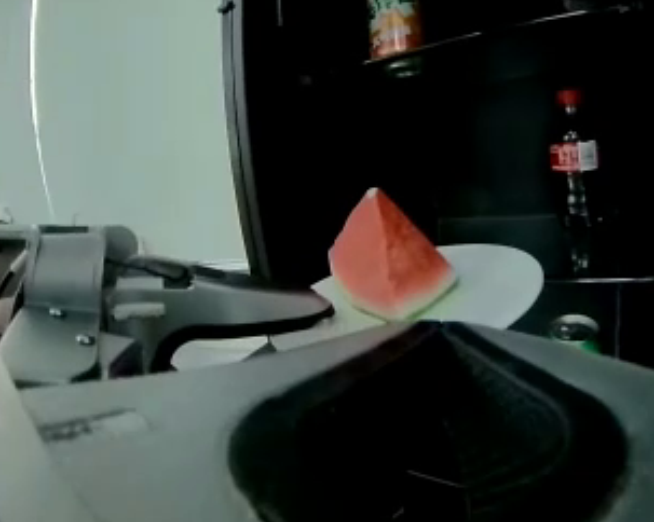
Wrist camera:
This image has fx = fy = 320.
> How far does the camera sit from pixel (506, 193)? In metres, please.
0.402 m
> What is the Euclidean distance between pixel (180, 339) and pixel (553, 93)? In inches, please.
17.8 in
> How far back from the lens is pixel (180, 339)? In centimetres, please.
15.4 cm
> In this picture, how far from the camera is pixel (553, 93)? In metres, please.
0.310 m
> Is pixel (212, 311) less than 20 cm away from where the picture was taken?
yes
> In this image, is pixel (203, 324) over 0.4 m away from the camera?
no
